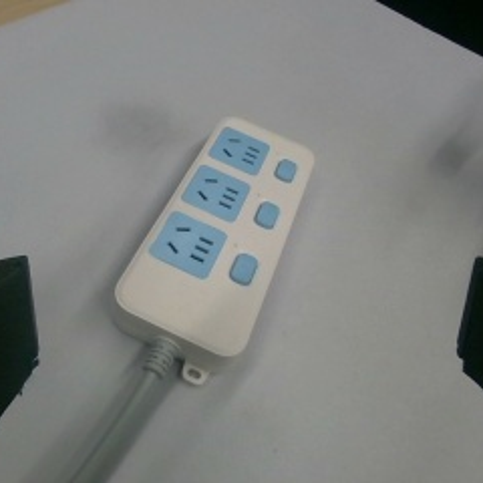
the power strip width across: 7.0 centimeters.
